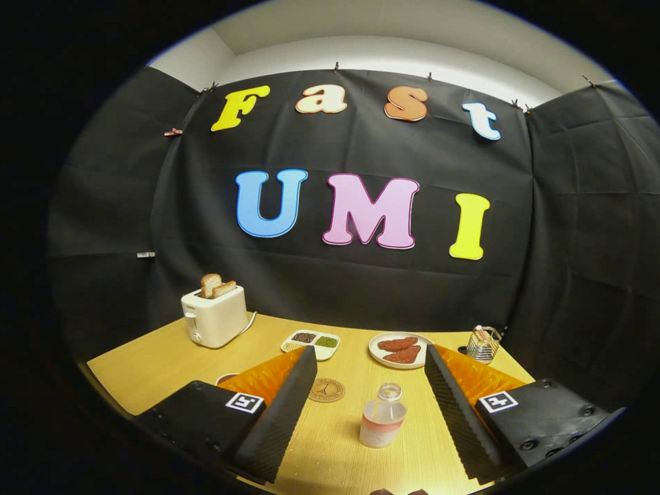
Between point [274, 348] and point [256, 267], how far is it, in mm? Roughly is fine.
Measured in 3D, the distance from point [256, 267] to point [274, 348] is 415 mm.

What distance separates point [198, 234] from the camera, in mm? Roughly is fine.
The range from the camera to point [198, 234] is 939 mm.

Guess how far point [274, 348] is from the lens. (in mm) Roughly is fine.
The photo places point [274, 348] at a depth of 584 mm.

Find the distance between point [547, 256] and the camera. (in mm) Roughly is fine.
Along the camera's viewing axis, point [547, 256] is 620 mm out.

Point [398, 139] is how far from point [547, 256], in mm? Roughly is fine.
A string stretched from point [547, 256] to point [398, 139] would measure 864 mm.

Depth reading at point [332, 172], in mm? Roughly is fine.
The photo places point [332, 172] at a depth of 835 mm.

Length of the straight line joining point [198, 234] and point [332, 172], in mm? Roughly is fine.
The vector from point [198, 234] to point [332, 172] has a length of 690 mm.

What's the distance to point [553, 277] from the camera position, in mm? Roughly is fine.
The camera is separated from point [553, 277] by 573 mm.

